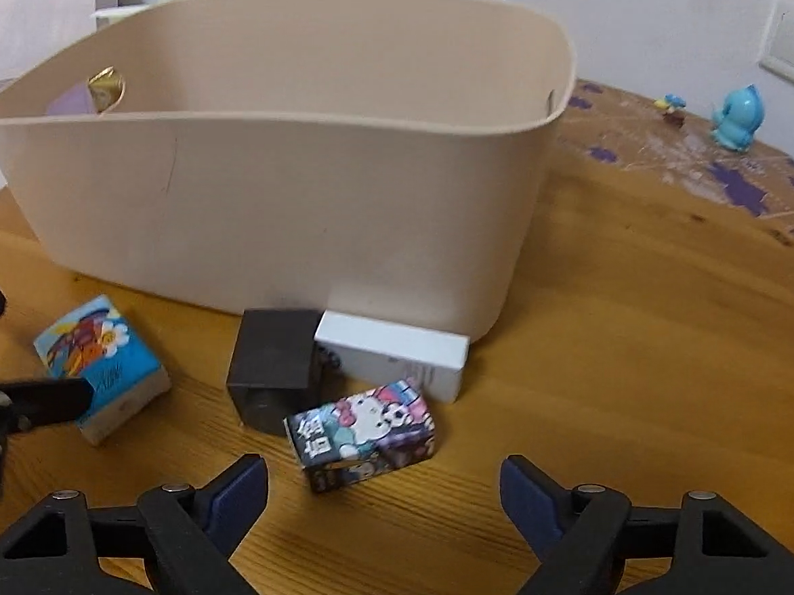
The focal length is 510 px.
Question: Planning a pinch grasp on the dark cartoon card box at (362, 436): how wide is it? Tell me briefly.
Answer: I'd estimate 32 millimetres.

Question: If you measured from the camera, would the beige plastic basket or the blue figurine at (738, 118) be closer? Tell me briefly.
Answer: That would be the beige plastic basket.

Question: Find the distance between the dark cartoon card box at (362, 436) and the camera. Tell me briefly.
Answer: The camera is 181 millimetres from the dark cartoon card box at (362, 436).

